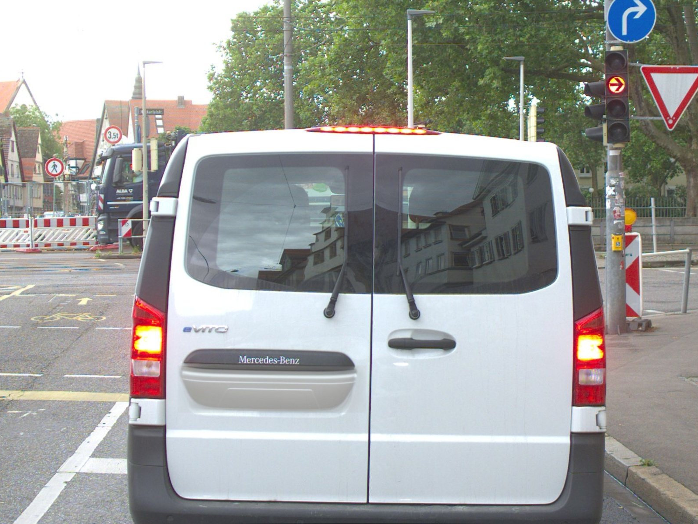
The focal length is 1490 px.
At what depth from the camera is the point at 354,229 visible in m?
5.42

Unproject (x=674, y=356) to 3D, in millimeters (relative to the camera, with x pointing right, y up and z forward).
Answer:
(3310, -958, 15223)

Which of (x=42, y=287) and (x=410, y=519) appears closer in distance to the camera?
(x=410, y=519)

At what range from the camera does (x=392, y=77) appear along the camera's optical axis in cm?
4858

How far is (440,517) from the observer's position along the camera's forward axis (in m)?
5.47

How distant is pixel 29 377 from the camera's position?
1325 centimetres

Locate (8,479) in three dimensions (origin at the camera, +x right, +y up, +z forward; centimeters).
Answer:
(-197, -125, 868)

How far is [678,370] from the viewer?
13966 mm

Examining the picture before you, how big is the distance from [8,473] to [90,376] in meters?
4.68

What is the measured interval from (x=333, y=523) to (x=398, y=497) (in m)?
0.26

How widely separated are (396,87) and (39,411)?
3726 cm

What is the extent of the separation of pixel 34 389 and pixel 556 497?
25.5 feet

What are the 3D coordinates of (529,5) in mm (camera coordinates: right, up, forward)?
(5117, 7222, 42290)

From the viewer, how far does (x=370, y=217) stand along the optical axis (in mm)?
5509

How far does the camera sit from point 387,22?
51.1m

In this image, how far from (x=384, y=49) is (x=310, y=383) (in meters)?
43.6

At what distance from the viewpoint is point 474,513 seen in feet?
18.0

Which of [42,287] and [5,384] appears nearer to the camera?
[5,384]

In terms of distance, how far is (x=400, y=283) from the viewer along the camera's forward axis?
5.42 m

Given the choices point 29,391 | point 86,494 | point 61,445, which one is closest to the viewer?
point 86,494

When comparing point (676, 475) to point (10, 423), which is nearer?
point (676, 475)

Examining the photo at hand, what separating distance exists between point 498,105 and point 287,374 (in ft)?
157

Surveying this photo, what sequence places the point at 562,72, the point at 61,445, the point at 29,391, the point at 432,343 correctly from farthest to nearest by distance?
the point at 562,72 → the point at 29,391 → the point at 61,445 → the point at 432,343
